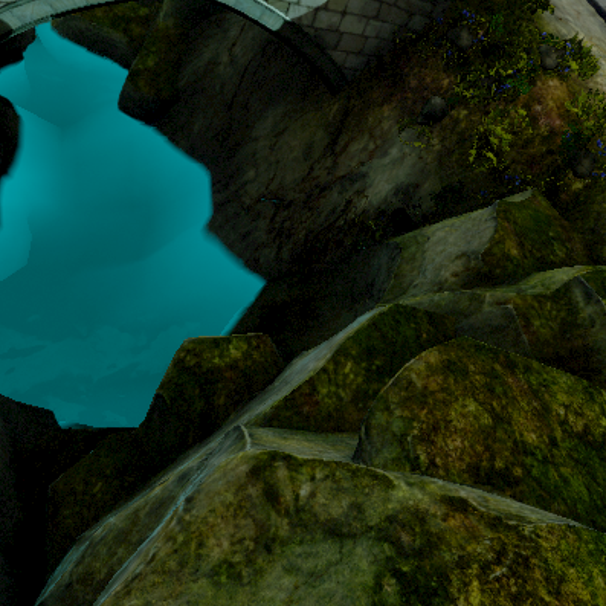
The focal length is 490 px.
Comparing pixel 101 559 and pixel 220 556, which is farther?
pixel 101 559

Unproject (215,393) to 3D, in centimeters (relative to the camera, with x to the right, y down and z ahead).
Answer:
(-127, 131, 797)

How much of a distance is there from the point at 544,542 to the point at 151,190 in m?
16.2

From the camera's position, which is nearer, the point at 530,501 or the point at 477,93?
the point at 530,501

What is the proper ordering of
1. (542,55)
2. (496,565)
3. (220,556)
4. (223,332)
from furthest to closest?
1. (223,332)
2. (542,55)
3. (220,556)
4. (496,565)

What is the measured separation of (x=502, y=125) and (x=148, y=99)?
10931mm

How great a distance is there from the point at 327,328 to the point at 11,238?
8601 millimetres

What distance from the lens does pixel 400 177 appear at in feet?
38.0

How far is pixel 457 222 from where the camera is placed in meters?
9.29

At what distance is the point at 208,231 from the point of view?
14691mm

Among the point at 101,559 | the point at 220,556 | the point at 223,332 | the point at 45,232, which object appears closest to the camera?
the point at 220,556

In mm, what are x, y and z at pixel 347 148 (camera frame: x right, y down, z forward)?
(1193, -4104, 12403)

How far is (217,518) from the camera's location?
3.54 meters

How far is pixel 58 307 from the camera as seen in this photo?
49.1ft

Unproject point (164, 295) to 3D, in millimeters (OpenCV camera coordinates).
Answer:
(-3947, -344, 14928)

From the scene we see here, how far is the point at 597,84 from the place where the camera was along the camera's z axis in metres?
10.5

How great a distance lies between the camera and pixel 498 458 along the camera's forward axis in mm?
4235

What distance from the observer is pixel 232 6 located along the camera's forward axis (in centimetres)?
969

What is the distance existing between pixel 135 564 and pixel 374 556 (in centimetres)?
158

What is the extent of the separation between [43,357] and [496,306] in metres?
12.2

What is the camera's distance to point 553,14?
35.9 ft

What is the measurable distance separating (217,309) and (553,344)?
34.7 feet

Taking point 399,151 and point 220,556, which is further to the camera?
point 399,151
